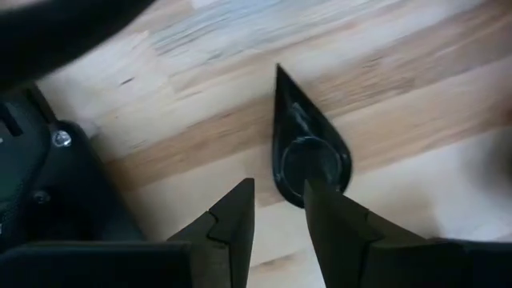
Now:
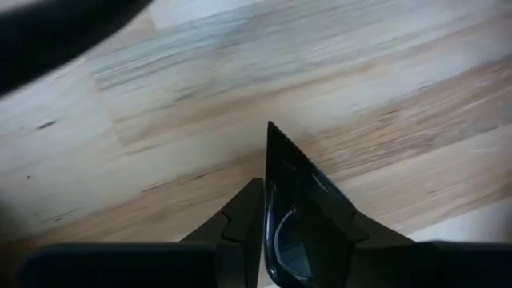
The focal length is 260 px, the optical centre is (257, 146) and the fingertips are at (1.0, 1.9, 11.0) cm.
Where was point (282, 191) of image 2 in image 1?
[285, 129]
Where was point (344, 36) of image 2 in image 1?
[330, 2]
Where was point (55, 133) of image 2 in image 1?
[132, 86]
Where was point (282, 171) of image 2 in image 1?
[285, 114]
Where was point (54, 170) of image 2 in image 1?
[132, 112]
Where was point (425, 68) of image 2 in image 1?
[401, 21]
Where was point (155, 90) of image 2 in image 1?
[194, 52]
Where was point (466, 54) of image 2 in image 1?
[437, 7]
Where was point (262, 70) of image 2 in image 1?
[268, 33]
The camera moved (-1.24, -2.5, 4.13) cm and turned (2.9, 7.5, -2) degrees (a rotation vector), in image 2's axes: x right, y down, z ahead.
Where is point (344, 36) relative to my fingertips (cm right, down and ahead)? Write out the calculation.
In image 1: (330, 2)
Lens distortion: small
With the camera's turn undone = (330, 2) rotated by (-2.9, -7.5, 2) degrees = (297, 24)
Disparity in x = 297 − 344 = -47 px
Pixels from centre = 297 − 257 = 40 px
Depth = (focal length × move right − pixels from centre × move ahead) ÷ disparity = (260 × (-1.24) − 40 × 4.13) ÷ (-47) = (-322.4 − 165.2) ÷ (-47) = -487.6 ÷ (-47) = 10.4 cm
Right of the camera = (x − centre x) × depth ÷ focal length = (344 − 257) × 10.4 ÷ 260 = 3.5 cm
Down from the camera = (y − centre y) × depth ÷ focal length = (36 − 146) × 10.4 ÷ 260 = -4.4 cm
From the fingertips = (right, down, depth) − fingertips = (3.5, -4.4, 10.4) − (1.0, 1.9, 11.0) = (2.5, -6.3, -0.6) cm
Would the fingertips close on that exact spot? no
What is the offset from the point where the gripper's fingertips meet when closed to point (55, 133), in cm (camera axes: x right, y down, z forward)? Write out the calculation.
In image 1: (132, 86)
Lens distortion: small
With the camera's turn undone = (132, 86) rotated by (-2.9, -7.5, 2) degrees = (91, 91)
Disparity in y = 91 − 133 = -42 px
Pixels from centre = 91 − 146 = -55 px
Depth = (focal length × move down − pixels from centre × move ahead) ÷ disparity = (260 × (-2.5) − (-55) × 4.13) ÷ (-42) = (-650 − (-227.15)) ÷ (-42) = -422.85 ÷ (-42) = 10.1 cm
Right of the camera ≈ -8.0 cm
Down from the camera ≈ -0.5 cm
From the fingertips = (right, down, depth) − fingertips = (-8.0, -0.5, 10.1) − (1.0, 1.9, 11.0) = (-9.0, -2.4, -0.9) cm
Would the fingertips close on that exact spot? no
